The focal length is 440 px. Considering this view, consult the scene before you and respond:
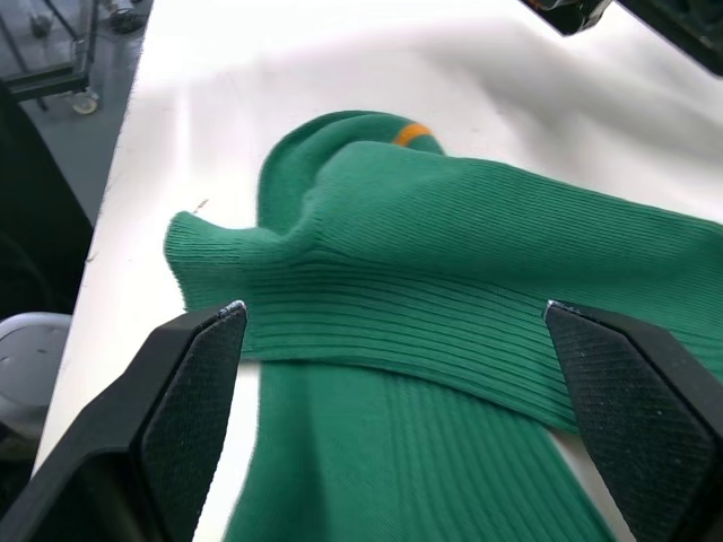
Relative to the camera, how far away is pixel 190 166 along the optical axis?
202 mm

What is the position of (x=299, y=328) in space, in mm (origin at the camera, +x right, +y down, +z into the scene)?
(-18, 18, 132)

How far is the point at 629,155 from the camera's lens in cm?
21.1

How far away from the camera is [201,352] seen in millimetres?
75

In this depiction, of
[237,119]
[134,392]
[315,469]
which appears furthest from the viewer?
[237,119]

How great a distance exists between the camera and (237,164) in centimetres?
20.1

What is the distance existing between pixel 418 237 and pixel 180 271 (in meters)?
0.078

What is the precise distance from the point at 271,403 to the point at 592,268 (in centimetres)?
10.3

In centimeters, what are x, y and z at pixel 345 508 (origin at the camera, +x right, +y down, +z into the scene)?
(-0.4, 5.9, 10.8)

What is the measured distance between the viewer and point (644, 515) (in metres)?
0.069

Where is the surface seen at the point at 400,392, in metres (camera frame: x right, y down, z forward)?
(0.011, 0.034, 0.123)

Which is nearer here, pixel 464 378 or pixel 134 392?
pixel 134 392

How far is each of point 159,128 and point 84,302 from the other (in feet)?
0.327

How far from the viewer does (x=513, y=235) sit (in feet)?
0.431

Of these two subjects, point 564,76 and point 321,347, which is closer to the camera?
point 321,347

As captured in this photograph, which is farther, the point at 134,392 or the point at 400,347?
the point at 400,347

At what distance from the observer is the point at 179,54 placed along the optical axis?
25.9 centimetres

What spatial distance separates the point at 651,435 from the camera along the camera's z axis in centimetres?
6.6

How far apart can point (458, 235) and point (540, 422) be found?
5.5 cm

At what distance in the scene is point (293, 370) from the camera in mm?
130

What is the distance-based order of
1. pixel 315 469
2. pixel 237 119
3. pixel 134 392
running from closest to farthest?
pixel 134 392, pixel 315 469, pixel 237 119

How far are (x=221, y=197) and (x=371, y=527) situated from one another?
0.139 meters

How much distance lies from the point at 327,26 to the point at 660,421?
0.273 m
